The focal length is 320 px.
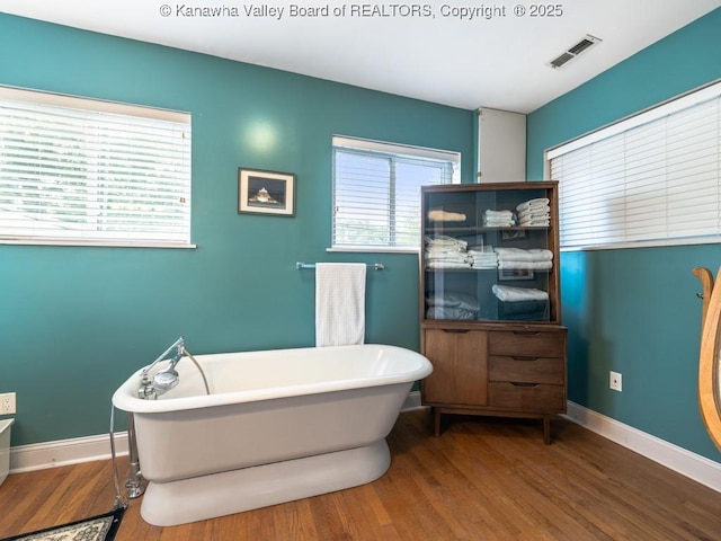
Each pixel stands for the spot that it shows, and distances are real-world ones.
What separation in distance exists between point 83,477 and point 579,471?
2.61 meters

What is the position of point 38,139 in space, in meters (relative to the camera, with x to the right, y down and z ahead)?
(-1.78, -0.73, 1.80)

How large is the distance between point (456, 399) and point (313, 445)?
3.31 ft

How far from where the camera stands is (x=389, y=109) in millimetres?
2480

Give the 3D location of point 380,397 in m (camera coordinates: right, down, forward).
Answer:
(0.10, 0.62, 1.59)

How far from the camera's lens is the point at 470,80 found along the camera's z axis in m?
2.29

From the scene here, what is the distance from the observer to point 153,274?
194cm

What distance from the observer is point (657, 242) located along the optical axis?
186 cm

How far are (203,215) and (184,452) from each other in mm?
1330

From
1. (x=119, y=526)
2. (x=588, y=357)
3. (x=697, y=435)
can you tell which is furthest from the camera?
(x=588, y=357)

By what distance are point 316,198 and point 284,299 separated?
29.0 inches

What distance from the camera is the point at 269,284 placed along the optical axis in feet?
7.15

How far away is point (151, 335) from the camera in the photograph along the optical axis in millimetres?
1932

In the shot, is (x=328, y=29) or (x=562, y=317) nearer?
(x=328, y=29)

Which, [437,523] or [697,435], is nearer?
[437,523]

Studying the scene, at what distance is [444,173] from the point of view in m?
2.76

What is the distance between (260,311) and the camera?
7.07ft

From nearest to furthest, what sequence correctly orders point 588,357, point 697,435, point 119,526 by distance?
1. point 119,526
2. point 697,435
3. point 588,357

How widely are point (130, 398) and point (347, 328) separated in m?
1.30

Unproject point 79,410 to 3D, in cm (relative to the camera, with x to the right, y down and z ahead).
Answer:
(-157, 78, 181)

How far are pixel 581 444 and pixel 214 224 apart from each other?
2.69 metres

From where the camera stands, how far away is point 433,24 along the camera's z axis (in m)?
1.76

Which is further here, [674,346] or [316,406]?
[674,346]
